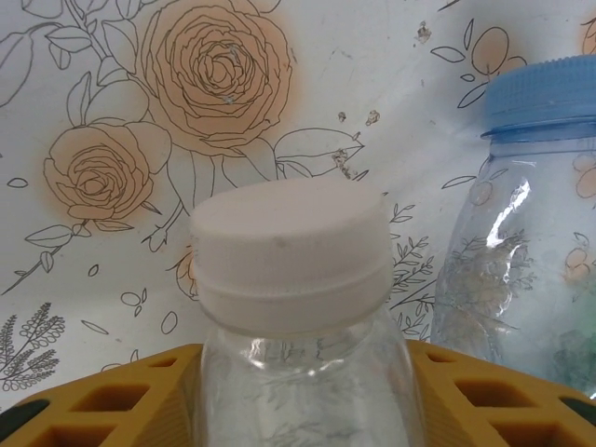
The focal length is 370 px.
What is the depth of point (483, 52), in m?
0.105
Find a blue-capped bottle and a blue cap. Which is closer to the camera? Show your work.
Blue-capped bottle: at (516, 306), depth ≈ 13.8 cm
Blue cap: at (555, 90), depth ≈ 8.4 cm
Compare the depths: 8.4 < 13.8
Answer: blue cap
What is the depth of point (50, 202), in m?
0.098
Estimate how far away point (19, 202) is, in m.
0.096
